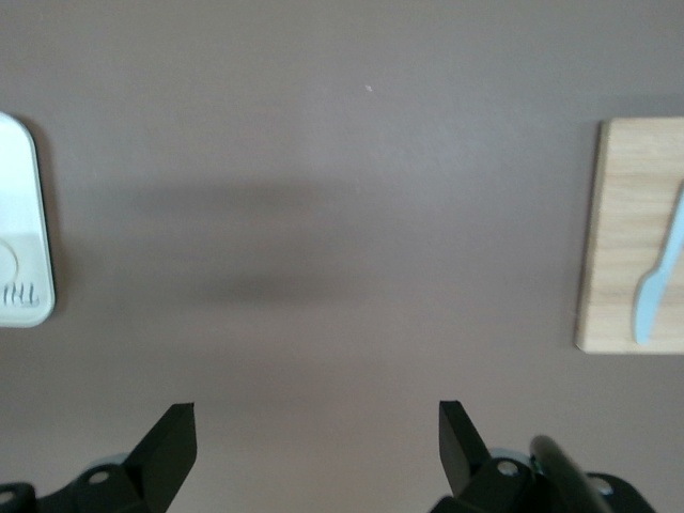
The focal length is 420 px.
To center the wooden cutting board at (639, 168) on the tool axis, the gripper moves 30.0 centimeters to the right and 11.9 centimeters up.
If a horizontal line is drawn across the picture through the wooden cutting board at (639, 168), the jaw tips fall below it.
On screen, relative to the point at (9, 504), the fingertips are higher.
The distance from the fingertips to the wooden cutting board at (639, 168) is 40.6 centimeters.
